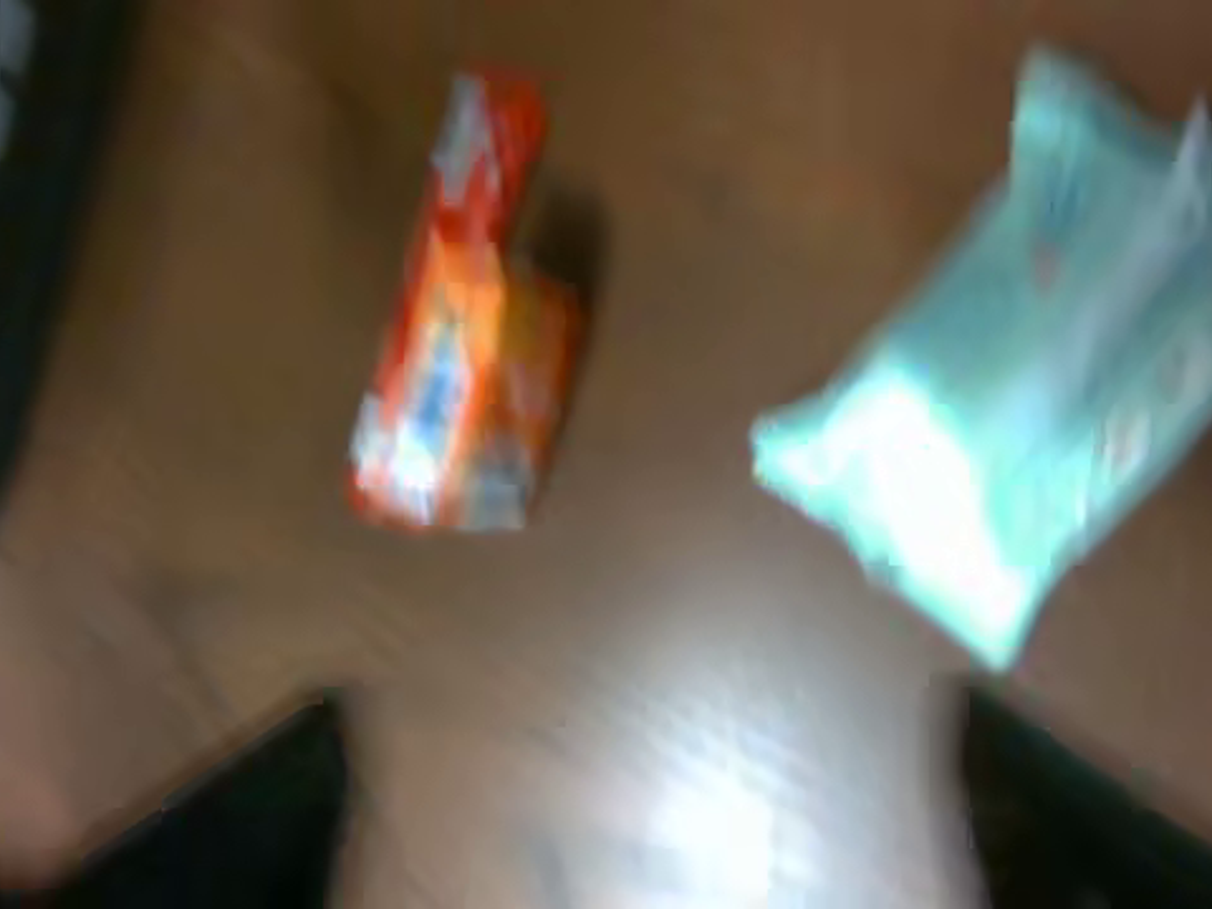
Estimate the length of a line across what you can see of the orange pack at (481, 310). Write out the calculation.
Physical size: about 5.5 cm
Endpoints: (407, 289), (576, 338)
Apparent size = sqrt((576 - 407)^2 + (338 - 289)^2) = 176 px
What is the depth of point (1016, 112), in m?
0.224
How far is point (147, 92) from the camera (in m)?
0.368
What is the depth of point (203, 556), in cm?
34.2
